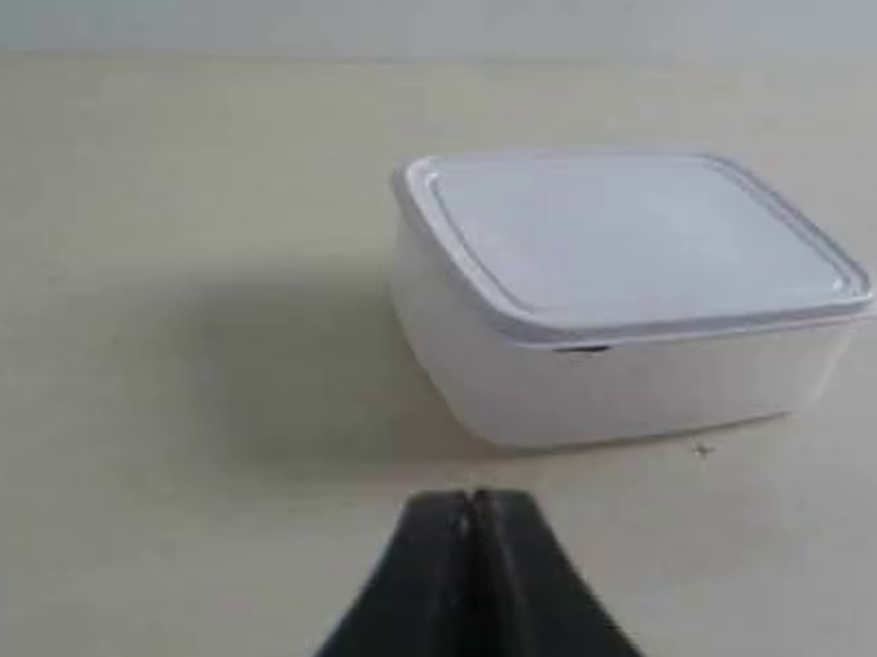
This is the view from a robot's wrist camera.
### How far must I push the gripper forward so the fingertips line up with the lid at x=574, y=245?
306 mm in the pointing direction.

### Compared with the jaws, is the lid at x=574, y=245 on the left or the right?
Right for the lid at x=574, y=245.

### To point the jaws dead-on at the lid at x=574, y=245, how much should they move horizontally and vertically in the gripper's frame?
You'd move 44 mm right and 64 mm down.

